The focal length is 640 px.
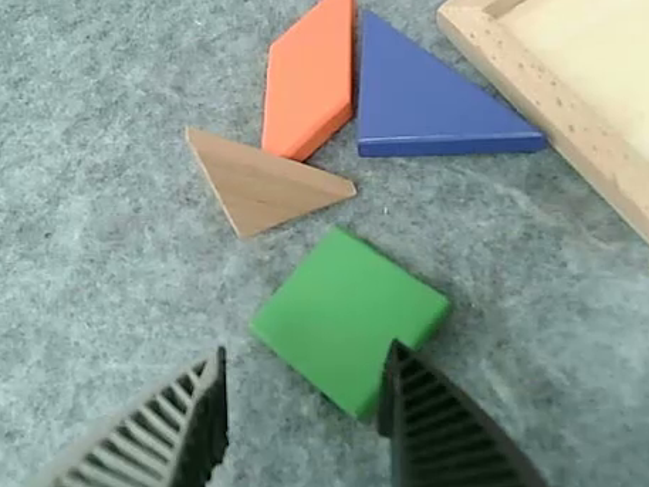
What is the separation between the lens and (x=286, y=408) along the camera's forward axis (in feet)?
0.465

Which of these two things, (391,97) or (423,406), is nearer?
(423,406)

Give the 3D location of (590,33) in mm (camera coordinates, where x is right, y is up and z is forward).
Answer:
(61, 48, 154)

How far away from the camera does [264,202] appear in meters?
0.154

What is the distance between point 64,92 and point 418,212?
110 millimetres

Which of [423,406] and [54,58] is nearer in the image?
[423,406]

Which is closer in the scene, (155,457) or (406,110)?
(155,457)

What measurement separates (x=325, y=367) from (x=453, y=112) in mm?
65

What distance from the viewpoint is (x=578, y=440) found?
134mm

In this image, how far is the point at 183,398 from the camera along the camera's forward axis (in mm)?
104

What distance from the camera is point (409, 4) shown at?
0.582 ft

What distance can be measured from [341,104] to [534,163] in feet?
0.151

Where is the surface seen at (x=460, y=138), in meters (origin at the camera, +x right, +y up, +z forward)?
(0.031, 0.024, 0.149)

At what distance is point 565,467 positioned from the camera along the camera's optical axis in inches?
5.24

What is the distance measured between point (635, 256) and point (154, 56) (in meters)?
0.135

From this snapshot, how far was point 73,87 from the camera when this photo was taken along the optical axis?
18.5 cm

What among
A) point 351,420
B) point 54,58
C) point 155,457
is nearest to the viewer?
point 155,457

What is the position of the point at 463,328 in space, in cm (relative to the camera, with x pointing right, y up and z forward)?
(3.0, -1.8, 14.3)

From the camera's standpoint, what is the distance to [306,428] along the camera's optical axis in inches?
5.52

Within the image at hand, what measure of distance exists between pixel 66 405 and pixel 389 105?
10.4 centimetres

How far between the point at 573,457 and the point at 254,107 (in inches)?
4.36

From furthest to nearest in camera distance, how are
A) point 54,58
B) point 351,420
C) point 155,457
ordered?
1. point 54,58
2. point 351,420
3. point 155,457

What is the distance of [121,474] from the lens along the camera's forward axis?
0.286ft
